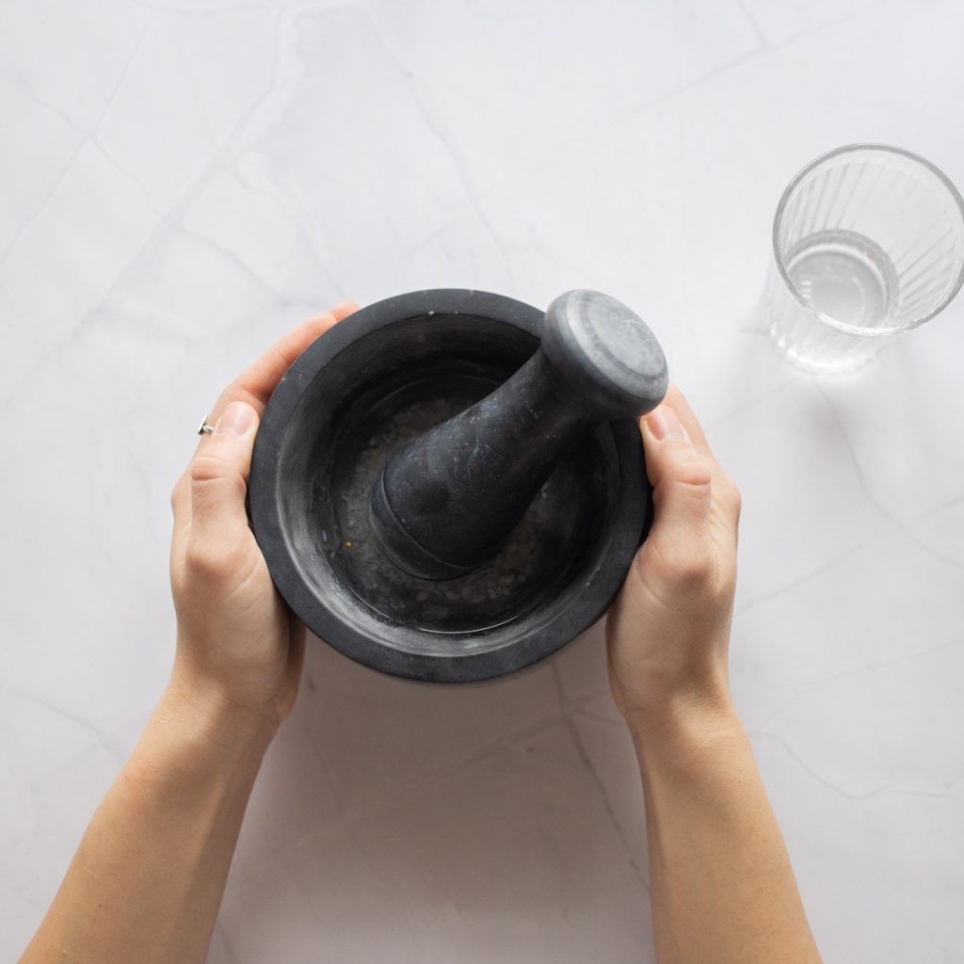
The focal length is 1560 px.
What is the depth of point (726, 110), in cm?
64.6
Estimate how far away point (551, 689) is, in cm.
61.7
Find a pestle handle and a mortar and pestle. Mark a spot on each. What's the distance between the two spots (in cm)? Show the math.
Pestle handle: at (514, 438), depth: about 50.7 cm
Mortar and pestle: at (457, 477), depth: about 52.7 cm
Difference in the image plane: about 2.3 cm
Depth difference = 52.7 - 50.7 = 2.0 cm
Total distance = sqrt(difference in the image plane^2 + depth difference^2) = sqrt(2.3^2 + 2.0^2) = 3.0 cm
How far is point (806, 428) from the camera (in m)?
0.634
